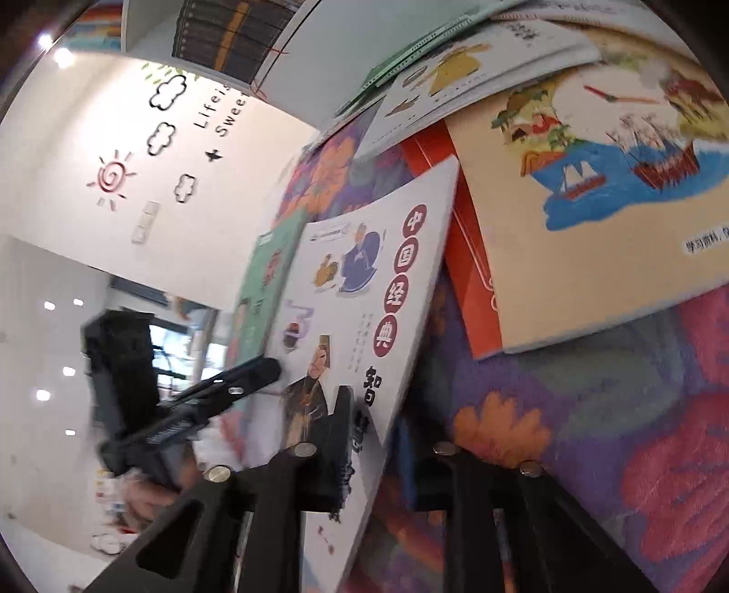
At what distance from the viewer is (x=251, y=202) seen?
4.801ft

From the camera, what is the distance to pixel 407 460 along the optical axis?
74mm

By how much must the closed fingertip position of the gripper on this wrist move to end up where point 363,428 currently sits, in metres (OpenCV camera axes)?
(-0.003, 0.007, -0.019)

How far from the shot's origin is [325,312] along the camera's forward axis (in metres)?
0.174

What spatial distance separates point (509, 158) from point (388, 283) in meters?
0.078

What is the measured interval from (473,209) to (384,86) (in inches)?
9.99

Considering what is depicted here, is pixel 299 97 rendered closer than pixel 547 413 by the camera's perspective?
No

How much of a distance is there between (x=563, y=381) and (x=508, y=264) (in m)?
0.043

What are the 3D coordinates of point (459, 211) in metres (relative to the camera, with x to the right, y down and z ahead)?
(0.040, -0.048, 0.109)

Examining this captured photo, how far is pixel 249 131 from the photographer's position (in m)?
1.362

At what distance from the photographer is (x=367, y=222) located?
0.166 meters

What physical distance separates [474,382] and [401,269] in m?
0.057

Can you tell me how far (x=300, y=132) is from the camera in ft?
5.065

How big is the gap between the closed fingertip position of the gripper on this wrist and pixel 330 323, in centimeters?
5.6

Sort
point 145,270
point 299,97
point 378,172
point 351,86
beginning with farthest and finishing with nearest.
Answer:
point 145,270 > point 299,97 > point 351,86 > point 378,172

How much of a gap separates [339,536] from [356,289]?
0.129 metres

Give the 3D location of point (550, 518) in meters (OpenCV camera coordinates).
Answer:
(0.043, 0.046, 0.043)

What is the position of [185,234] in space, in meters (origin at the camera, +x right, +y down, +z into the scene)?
(-1.021, -0.497, 1.283)

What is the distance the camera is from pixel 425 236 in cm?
11.4

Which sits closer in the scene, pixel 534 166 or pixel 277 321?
pixel 534 166

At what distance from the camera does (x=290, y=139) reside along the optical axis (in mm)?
1515

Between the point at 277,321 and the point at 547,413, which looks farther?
the point at 277,321

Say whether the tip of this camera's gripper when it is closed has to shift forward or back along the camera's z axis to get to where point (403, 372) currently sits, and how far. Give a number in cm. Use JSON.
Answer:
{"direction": "back", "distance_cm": 2.3}

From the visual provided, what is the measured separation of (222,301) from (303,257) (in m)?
1.481

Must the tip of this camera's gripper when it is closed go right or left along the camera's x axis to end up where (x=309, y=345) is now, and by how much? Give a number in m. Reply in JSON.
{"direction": "left", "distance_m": 0.038}

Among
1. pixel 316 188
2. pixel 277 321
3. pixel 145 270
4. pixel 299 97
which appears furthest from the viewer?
pixel 145 270

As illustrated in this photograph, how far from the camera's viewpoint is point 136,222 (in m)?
1.092
